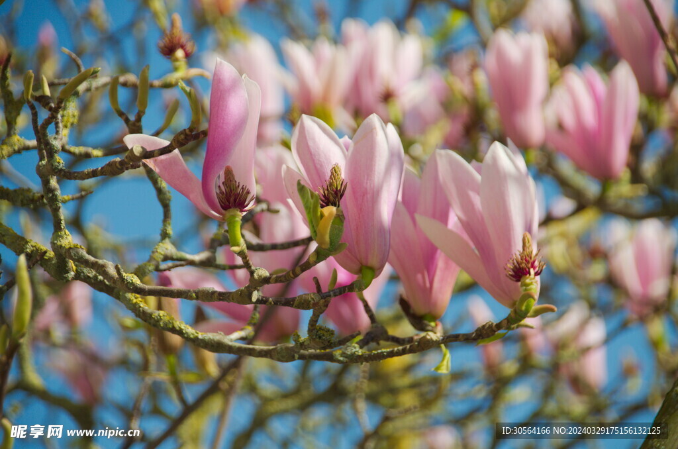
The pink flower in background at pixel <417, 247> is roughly 0.040 m across.
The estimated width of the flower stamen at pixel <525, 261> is 0.017 m.
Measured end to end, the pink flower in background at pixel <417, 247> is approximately 0.087 m.
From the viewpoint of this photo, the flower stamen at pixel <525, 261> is 0.484 m away.
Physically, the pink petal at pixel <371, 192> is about 0.080 m in length.
